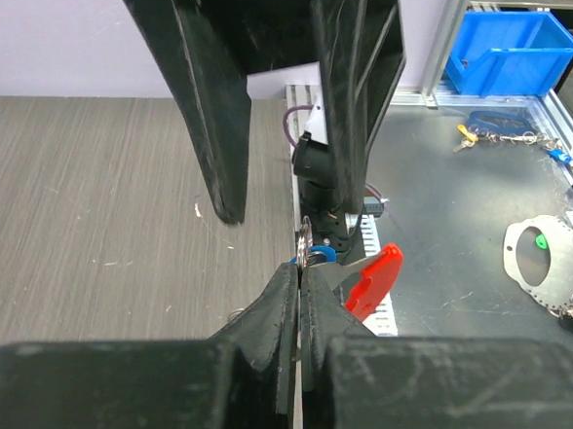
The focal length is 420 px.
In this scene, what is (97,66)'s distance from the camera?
2.676 feet

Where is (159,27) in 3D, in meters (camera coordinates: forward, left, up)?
(0.138, 0.041, 0.060)

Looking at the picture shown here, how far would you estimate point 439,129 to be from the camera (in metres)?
0.813

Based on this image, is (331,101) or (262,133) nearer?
(331,101)

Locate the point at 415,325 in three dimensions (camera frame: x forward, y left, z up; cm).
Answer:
(56.3, -17.6, -15.1)

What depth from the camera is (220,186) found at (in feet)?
0.481

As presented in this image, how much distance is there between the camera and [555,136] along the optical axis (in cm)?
81.3

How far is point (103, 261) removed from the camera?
0.613 metres

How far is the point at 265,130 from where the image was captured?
31.41 inches

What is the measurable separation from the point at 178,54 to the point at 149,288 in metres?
0.498

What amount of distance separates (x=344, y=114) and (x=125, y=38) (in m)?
0.769

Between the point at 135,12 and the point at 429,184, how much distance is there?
658 mm

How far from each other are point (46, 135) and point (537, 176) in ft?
2.916

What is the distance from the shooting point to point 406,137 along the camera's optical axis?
0.797 metres

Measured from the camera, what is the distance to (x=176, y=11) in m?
0.137

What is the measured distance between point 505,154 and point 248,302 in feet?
1.827

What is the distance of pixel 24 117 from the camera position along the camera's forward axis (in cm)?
79.5

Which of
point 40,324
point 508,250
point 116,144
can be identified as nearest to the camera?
point 40,324

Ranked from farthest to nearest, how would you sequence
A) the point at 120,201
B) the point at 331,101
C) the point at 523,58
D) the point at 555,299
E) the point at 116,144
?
the point at 523,58, the point at 116,144, the point at 120,201, the point at 555,299, the point at 331,101

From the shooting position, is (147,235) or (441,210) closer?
(147,235)

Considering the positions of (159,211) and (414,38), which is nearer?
(159,211)

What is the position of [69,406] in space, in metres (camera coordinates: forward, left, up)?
(0.032, 0.016, -0.014)

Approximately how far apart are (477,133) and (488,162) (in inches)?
3.02
